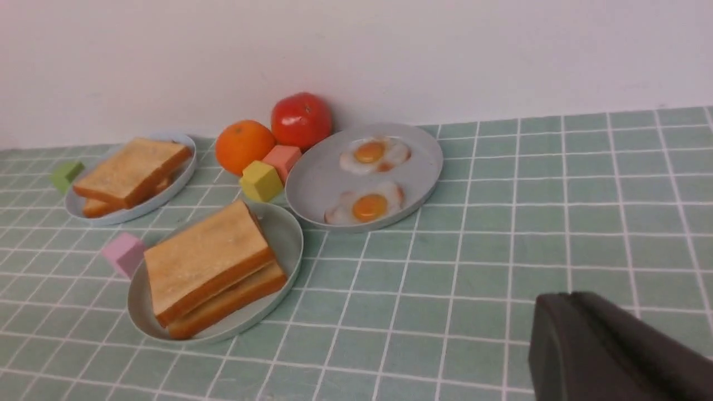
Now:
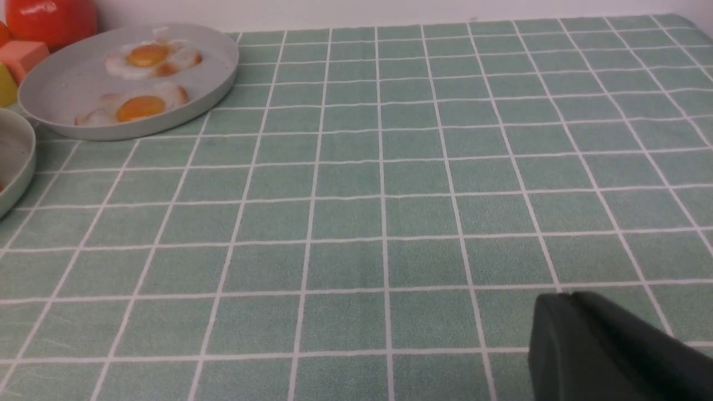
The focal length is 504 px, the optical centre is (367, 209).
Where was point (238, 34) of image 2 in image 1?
[438, 127]
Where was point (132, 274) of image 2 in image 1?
[376, 353]
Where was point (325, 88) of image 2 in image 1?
[515, 185]
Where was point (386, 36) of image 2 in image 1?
[572, 127]
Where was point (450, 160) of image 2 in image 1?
[634, 270]
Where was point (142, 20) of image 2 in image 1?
[363, 117]
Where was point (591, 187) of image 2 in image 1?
out of view
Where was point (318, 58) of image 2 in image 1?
[508, 152]
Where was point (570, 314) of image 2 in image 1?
on the gripper
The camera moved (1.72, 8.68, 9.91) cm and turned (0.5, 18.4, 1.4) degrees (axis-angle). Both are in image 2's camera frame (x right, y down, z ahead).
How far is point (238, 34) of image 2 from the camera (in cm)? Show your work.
Match in image 1: (438, 127)
Lens distortion: small
Without the rotation = (438, 127) rotated by (-0.5, -18.4, -1.4) degrees = (273, 131)
Parallax in y = 131 - 34 = 97 px
Pixels from centre = 131 - 209 = -78 px
Depth = (focal length * move down - pixels from centre * move ahead) / parallax = (504 * 8.68 - (-78) * 9.91) / 97 = (4374.72 - (-772.98)) / 97 = 5147.7 / 97 = 53.1 cm
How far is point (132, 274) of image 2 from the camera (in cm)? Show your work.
Match in image 1: (376, 353)
Lens distortion: small
Without the rotation = (376, 353) rotated by (-0.5, -18.4, -1.4) degrees = (213, 366)
Parallax in y = 366 - 274 = 92 px
Pixels from centre = 366 - 209 = 157 px
Depth = (focal length * move down - pixels from centre * move ahead) / parallax = (504 * 8.68 - 157 * 9.91) / 92 = (4374.72 - 1555.87) / 92 = 2818.85 / 92 = 30.6 cm
